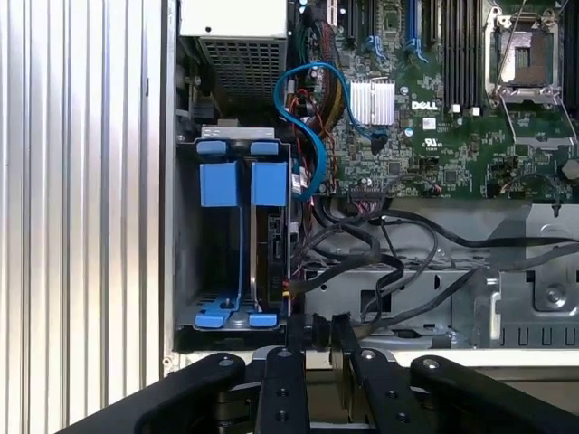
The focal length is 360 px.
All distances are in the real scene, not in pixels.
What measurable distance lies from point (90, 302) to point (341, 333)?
12.45 inches

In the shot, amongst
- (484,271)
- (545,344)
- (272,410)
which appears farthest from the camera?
(545,344)

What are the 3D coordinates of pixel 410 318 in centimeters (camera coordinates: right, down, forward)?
(9.4, 7.5, 27.6)

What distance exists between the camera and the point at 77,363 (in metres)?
0.357

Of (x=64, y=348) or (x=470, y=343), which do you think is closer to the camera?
(x=470, y=343)

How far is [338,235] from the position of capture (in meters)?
0.365

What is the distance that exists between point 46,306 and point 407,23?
0.456m

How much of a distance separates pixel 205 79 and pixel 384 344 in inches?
8.66

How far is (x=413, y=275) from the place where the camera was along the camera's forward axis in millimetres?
276

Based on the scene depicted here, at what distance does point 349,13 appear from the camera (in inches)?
13.61

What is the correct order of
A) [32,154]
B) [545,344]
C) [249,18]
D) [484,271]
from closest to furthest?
[249,18]
[484,271]
[545,344]
[32,154]

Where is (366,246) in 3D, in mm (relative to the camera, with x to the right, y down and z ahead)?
(80, 25, 368)

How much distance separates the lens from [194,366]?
10.1cm

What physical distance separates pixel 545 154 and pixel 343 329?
351 mm

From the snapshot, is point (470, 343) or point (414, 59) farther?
point (414, 59)

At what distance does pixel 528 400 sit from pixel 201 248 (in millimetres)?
242

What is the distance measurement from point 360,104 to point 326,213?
11.2 centimetres

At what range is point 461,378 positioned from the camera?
0.307ft

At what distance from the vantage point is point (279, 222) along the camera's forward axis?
0.728 ft

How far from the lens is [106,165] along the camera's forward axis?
360mm

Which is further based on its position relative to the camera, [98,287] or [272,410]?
[98,287]

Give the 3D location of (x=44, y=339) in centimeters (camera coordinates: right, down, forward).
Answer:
(-24.4, 11.8, 35.4)

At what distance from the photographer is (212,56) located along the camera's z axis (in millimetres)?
230
